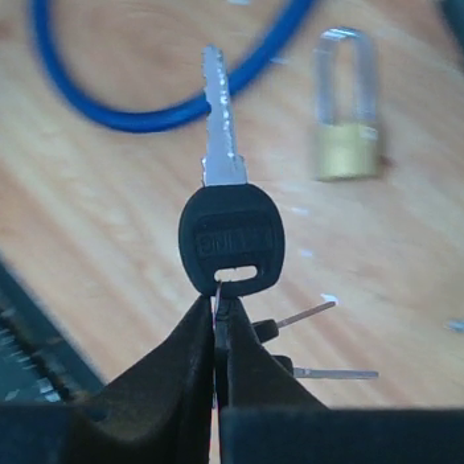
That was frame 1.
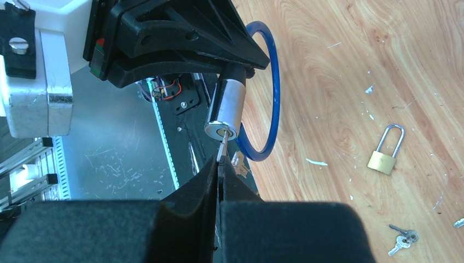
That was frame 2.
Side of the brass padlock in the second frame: right.
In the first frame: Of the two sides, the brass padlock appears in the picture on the right.
